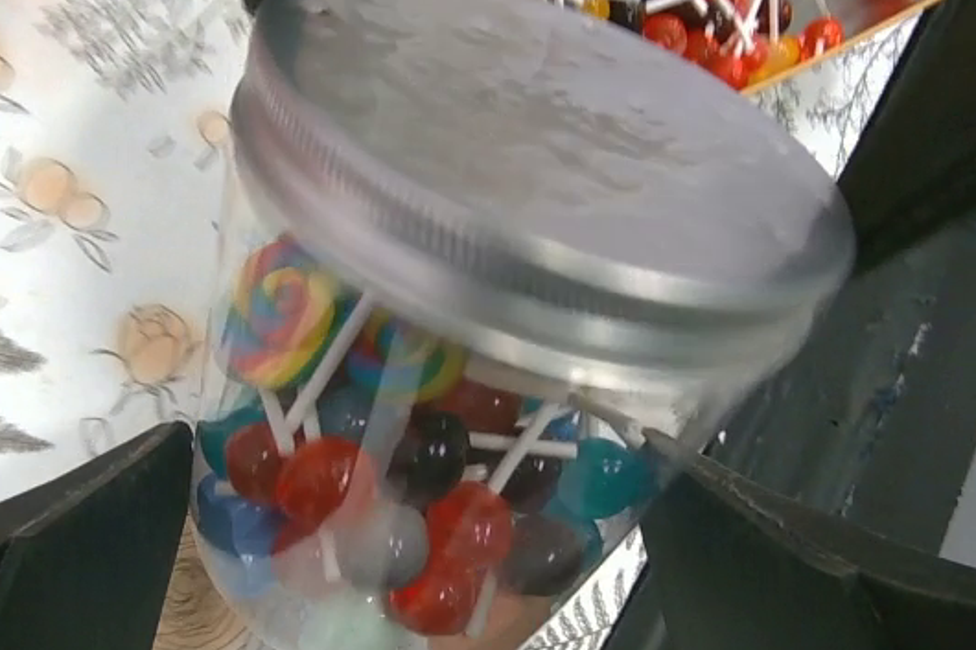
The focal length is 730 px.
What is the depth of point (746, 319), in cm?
7.5
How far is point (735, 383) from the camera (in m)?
0.084
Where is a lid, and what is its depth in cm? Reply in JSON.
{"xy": [549, 190], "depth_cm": 7.8}
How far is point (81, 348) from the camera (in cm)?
16.7
